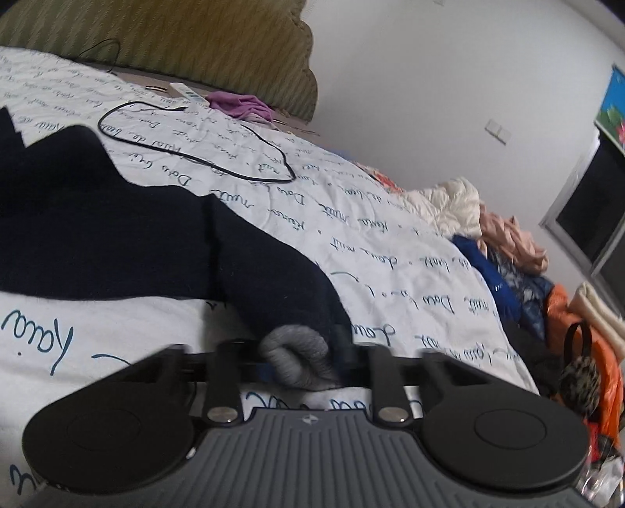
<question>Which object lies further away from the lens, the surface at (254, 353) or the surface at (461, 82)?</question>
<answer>surface at (461, 82)</answer>
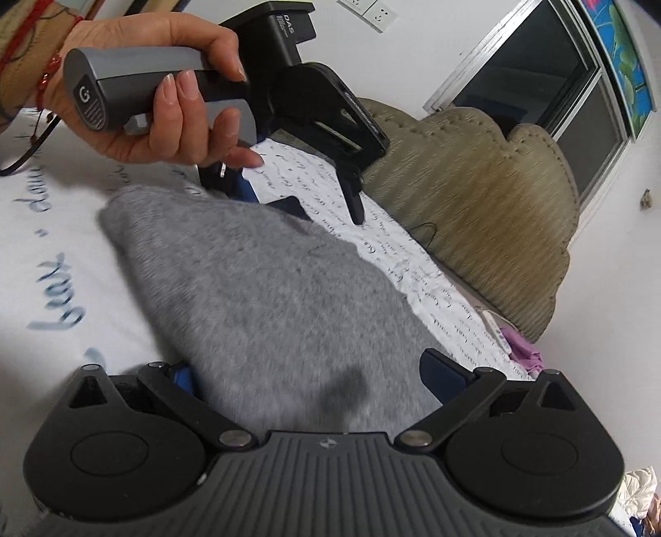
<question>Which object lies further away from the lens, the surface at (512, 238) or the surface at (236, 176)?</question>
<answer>surface at (512, 238)</answer>
